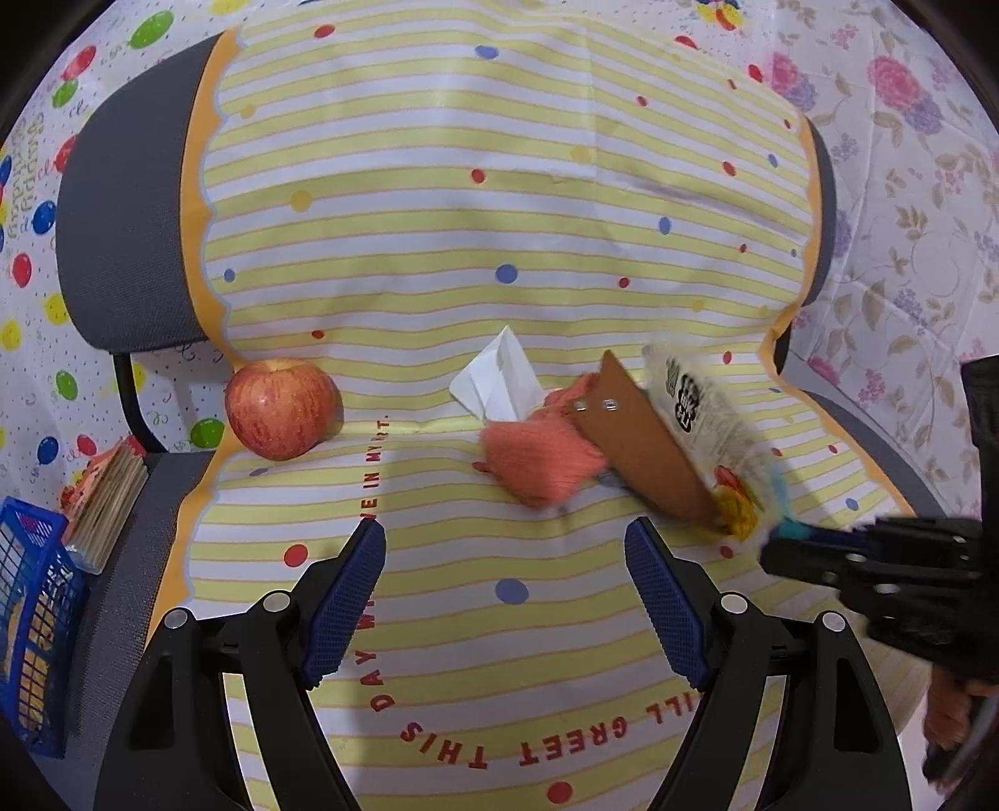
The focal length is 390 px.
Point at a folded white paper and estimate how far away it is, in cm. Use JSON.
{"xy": [496, 377], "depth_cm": 27.4}
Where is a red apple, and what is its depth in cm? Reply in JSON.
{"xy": [280, 409], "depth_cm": 21.4}
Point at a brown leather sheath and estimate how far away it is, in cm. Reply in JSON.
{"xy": [643, 455], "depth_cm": 21.2}
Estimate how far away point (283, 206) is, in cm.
18.2
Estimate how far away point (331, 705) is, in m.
0.117
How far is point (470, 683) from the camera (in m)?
0.128
